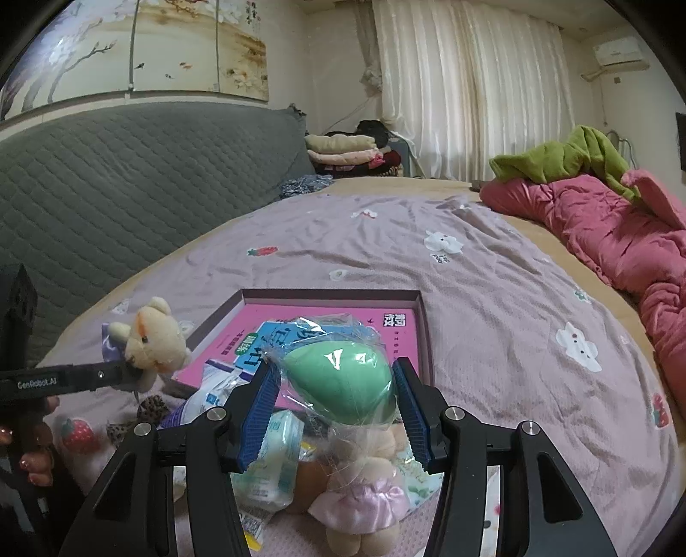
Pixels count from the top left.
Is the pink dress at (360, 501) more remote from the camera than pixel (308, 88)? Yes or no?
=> no
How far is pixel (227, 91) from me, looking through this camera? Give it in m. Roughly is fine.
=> It's 1.11 m away.
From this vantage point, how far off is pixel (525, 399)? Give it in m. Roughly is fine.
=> The depth is 0.22 m.
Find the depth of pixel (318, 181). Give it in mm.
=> Depth: 1456 mm.
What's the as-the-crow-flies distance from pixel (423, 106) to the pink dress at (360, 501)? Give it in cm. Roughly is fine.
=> It's about 292 cm.
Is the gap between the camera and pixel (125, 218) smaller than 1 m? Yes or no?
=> yes
